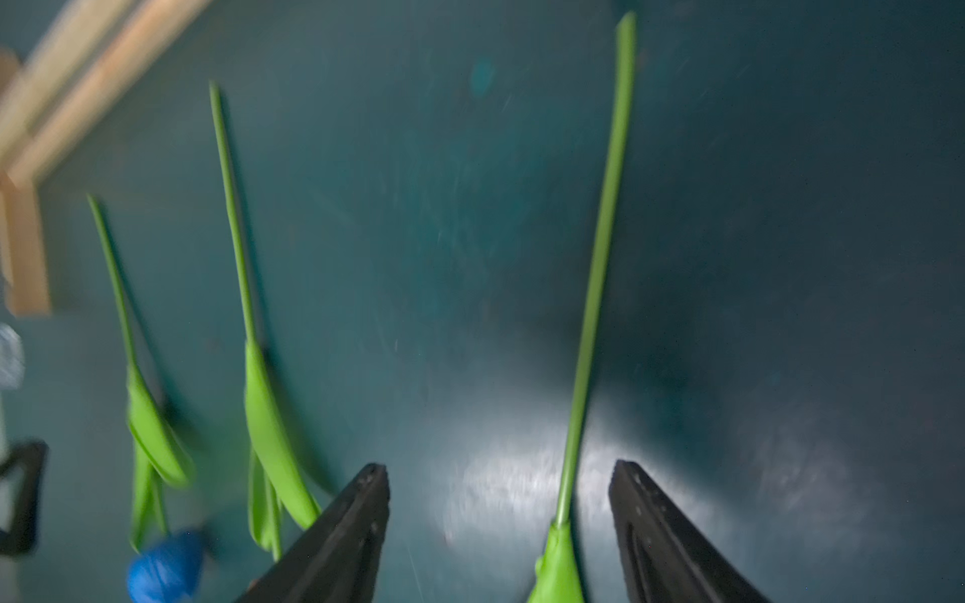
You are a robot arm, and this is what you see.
### Would tapping the green stem at (216, 93) from the right move it closer to the middle of the image?
No.

### Which of the thin stem at (95, 206) or the green stem at (216, 93) survives longer if the picture is cropped upward from its bottom?
The green stem.

### For a person standing where the camera is and facing the same way, which hand, left or right, is nearer to the green stem at (216, 93)?
Left.

### Swinging the camera right or left: which one points it more at the thin stem at (95, 206)?
Left.

